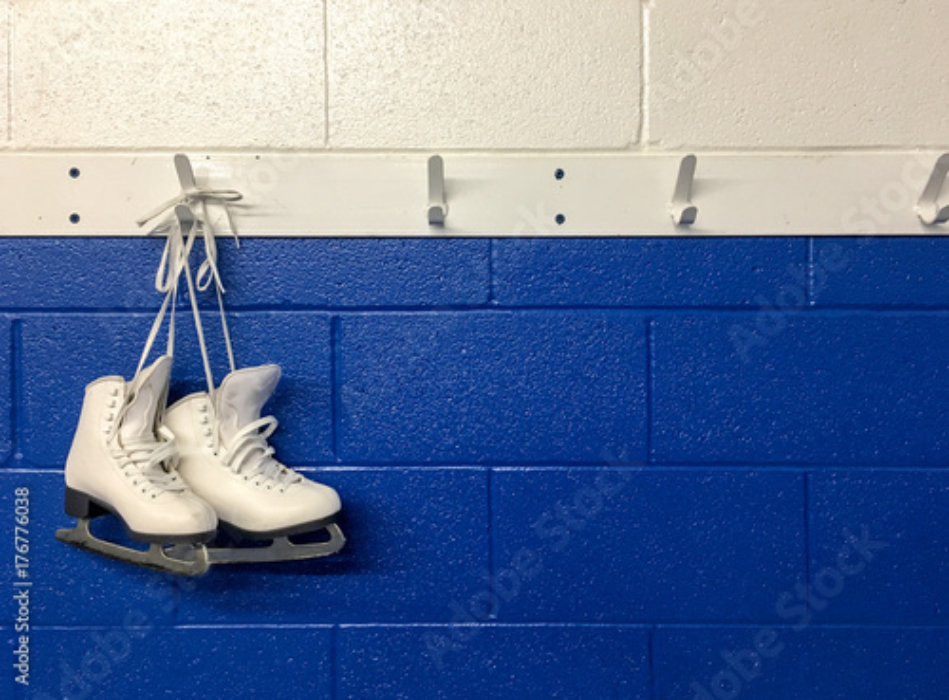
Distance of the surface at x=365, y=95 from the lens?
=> About 4.3 feet.
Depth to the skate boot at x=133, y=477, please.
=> About 4.0 feet.
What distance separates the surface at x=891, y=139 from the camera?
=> About 4.3 feet.
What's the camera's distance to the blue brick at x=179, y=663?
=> About 4.3 feet.
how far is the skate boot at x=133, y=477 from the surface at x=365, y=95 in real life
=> About 1.8 feet.
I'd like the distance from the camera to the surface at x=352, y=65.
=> About 4.3 feet.
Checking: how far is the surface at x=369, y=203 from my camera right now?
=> About 4.3 feet.
